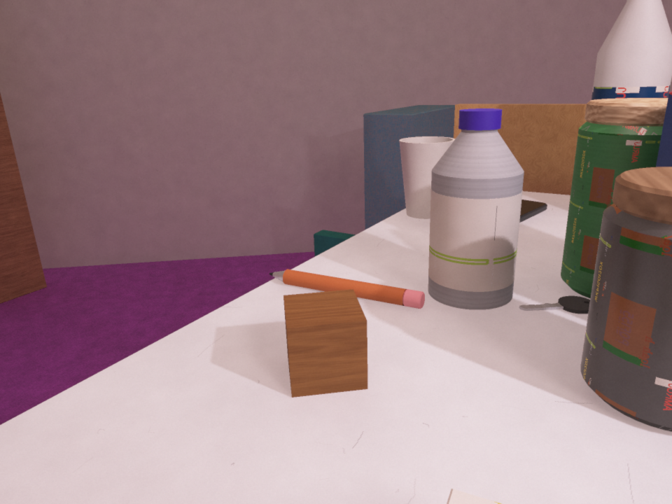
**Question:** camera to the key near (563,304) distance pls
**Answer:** The depth is 38.0 centimetres.

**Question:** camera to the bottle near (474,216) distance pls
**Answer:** The depth is 35.9 centimetres.

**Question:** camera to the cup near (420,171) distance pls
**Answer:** The depth is 60.2 centimetres.

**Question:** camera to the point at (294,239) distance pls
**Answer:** The depth is 312.0 centimetres.

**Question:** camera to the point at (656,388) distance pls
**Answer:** The depth is 24.1 centimetres.

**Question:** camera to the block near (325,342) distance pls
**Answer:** The depth is 27.7 centimetres.

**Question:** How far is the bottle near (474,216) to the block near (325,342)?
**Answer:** Looks like 15.3 centimetres.

